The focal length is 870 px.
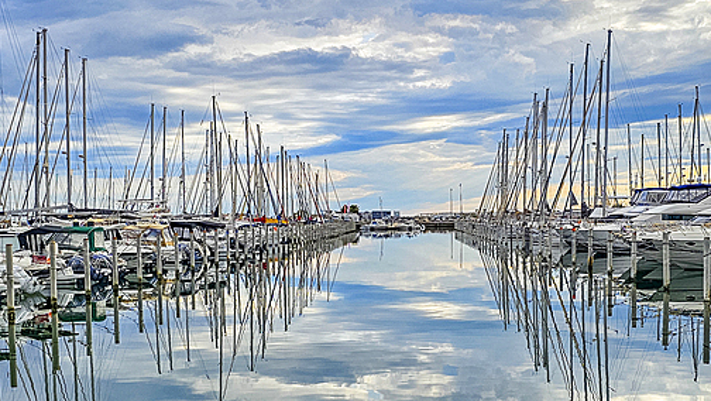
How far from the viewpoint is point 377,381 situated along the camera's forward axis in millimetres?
14989

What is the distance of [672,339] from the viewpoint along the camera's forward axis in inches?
775

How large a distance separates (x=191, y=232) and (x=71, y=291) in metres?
9.67

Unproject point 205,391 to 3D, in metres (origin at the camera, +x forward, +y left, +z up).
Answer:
(14.76, 2.56, -3.27)

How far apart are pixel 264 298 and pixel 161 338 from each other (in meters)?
8.67

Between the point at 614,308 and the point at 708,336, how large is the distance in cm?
620

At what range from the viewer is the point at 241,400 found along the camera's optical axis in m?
13.8

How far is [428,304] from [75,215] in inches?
898

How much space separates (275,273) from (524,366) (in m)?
27.7

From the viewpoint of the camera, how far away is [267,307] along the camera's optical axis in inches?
1086

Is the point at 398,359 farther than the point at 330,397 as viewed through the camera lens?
Yes

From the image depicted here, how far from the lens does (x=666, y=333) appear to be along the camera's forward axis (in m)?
20.5

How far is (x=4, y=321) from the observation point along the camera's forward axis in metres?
25.2

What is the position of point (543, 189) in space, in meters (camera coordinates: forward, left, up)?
(55.67, -12.19, 0.65)

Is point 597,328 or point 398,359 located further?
point 597,328

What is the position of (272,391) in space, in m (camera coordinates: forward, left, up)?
(14.39, 1.37, -3.20)

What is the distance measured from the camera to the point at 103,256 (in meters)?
37.8

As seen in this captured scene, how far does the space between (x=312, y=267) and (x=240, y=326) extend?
2459 cm

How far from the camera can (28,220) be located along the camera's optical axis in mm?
40434

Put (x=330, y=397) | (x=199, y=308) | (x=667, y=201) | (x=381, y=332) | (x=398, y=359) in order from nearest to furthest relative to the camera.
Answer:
(x=330, y=397), (x=398, y=359), (x=381, y=332), (x=199, y=308), (x=667, y=201)

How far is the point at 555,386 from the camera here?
14.4 m

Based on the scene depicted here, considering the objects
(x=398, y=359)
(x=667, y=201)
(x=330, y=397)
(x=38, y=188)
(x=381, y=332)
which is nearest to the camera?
(x=330, y=397)

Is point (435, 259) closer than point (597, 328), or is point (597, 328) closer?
point (597, 328)
